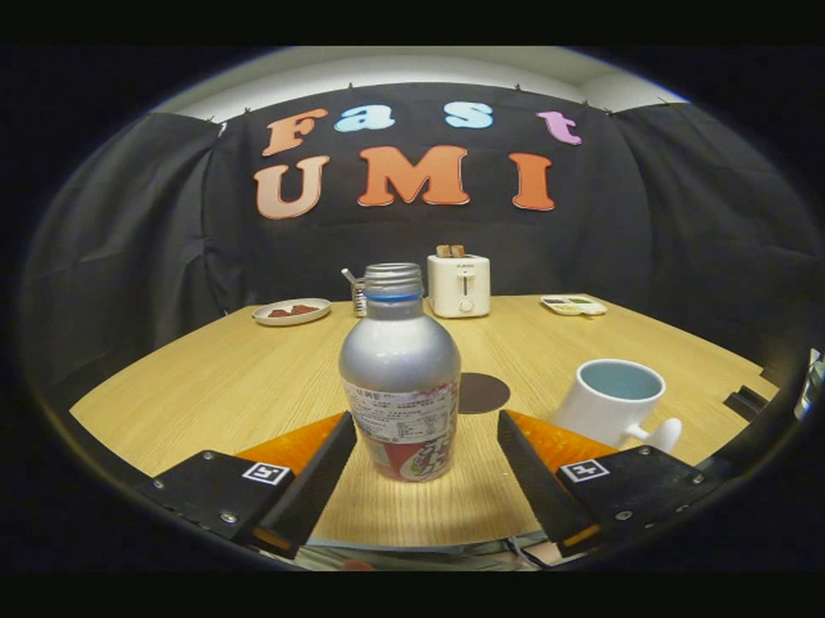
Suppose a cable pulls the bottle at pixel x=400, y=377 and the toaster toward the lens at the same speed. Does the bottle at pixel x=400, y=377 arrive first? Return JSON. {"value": "yes"}
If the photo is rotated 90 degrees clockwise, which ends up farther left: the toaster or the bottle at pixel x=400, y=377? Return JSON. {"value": "the bottle"}
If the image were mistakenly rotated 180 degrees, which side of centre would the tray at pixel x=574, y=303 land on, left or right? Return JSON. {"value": "left"}
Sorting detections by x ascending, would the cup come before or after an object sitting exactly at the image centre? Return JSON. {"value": "after"}
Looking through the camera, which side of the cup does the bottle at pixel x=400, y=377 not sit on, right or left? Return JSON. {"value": "right"}
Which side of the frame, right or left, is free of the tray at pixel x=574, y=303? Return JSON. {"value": "left"}
